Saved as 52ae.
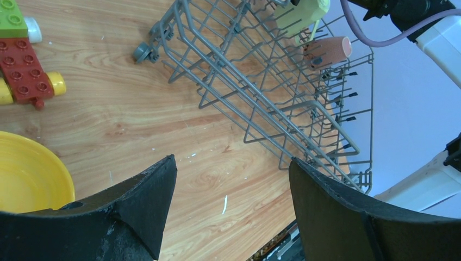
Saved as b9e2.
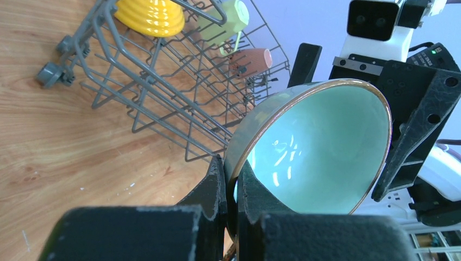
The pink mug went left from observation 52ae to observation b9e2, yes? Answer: Yes.
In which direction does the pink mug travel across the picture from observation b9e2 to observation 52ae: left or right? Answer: Right.
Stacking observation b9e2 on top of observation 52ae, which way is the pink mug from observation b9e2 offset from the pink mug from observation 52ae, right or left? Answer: Left.
